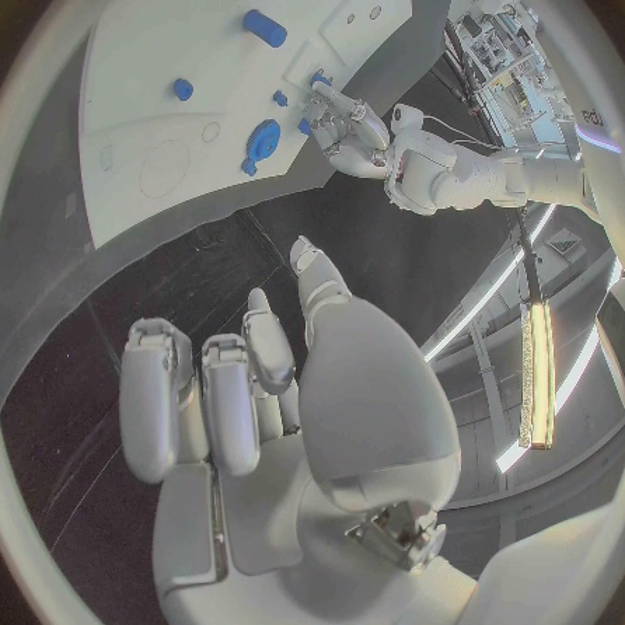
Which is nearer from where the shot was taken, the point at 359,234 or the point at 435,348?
the point at 359,234

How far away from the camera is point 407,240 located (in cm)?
99.2

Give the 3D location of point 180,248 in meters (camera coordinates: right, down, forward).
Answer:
(-0.556, -0.218, 0.666)

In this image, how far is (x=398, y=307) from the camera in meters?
1.151

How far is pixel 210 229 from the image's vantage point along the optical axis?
0.781m

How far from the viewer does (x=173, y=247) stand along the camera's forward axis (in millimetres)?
643

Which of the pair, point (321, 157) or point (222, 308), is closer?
point (321, 157)

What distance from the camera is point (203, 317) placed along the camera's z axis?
729mm

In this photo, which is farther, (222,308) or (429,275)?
(429,275)

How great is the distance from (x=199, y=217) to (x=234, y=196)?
8.1 cm

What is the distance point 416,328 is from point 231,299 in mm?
1169

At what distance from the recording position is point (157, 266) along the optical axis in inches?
23.40

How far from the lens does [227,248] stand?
84.0 centimetres

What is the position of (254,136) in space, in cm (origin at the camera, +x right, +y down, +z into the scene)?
(-8.5, -20.5, 22.3)

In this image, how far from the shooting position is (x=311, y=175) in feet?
1.894

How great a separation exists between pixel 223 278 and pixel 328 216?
0.603 meters

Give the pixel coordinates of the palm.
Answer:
(287, 449)

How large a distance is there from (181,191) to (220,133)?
8.0 centimetres
